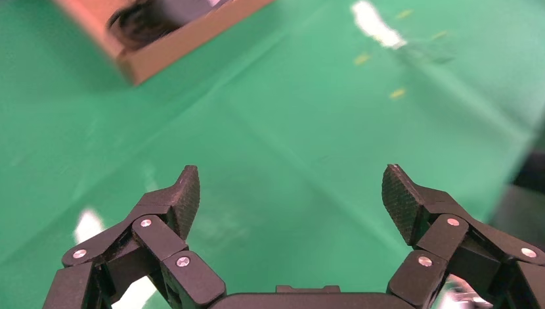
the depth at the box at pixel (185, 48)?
31.6 centimetres
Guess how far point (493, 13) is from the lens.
42.3 centimetres
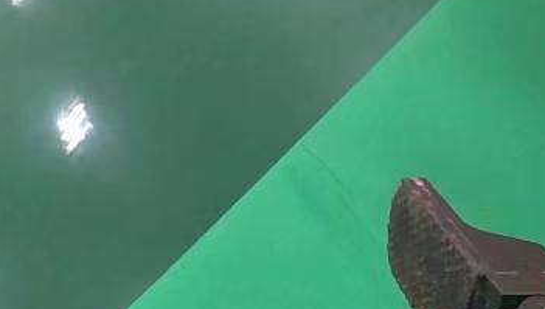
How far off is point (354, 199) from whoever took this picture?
39.0 centimetres
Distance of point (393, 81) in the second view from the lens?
39.7 centimetres
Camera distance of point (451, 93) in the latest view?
37.8 centimetres
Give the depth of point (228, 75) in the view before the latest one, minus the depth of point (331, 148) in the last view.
-8.6 centimetres
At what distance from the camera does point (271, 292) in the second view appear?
40.0 centimetres
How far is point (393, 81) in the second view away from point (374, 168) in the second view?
5.0 centimetres
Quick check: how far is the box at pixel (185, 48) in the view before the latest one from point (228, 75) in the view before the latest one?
5.5 centimetres
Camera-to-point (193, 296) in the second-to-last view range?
7.4 centimetres
